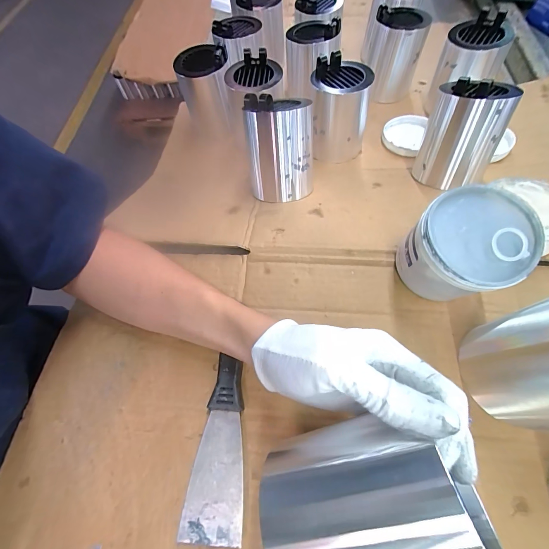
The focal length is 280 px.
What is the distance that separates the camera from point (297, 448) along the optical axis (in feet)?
0.622

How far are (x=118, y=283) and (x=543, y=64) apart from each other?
0.796 metres

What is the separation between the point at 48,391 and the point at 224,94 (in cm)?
48.9

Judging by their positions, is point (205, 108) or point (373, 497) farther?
point (205, 108)

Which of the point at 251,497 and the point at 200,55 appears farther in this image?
the point at 200,55

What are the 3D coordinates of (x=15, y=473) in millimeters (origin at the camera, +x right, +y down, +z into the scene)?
(-236, 181, 254)

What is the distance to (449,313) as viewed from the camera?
278 mm

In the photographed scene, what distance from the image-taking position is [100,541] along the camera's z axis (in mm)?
223

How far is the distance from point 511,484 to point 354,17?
3.105 ft

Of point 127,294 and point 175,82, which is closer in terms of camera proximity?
point 127,294

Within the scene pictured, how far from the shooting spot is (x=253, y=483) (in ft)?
0.764

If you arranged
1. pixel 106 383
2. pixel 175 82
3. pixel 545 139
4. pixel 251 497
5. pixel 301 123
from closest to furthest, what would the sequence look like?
pixel 251 497
pixel 106 383
pixel 301 123
pixel 545 139
pixel 175 82

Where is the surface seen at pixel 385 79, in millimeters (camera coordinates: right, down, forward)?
(204, -357, 511)

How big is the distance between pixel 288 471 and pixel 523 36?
0.871 meters

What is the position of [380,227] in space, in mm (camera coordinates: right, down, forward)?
(124, -54, 326)

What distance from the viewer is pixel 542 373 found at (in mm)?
186

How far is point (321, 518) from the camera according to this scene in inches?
6.32

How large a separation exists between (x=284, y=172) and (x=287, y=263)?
0.419ft

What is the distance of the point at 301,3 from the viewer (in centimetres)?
48.5

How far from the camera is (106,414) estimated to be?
26.5 cm

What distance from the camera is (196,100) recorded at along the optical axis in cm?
47.8

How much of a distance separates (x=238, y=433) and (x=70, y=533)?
15.4cm

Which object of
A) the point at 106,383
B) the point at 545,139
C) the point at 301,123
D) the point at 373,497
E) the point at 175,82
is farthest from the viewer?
the point at 175,82
